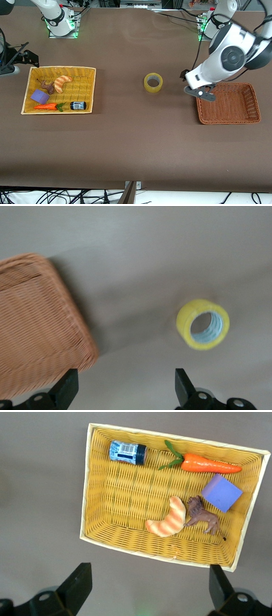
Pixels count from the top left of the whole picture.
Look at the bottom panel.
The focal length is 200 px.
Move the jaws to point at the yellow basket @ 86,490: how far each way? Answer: Left 17.3 cm, up 3.6 cm
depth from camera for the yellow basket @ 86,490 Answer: 46.8 cm
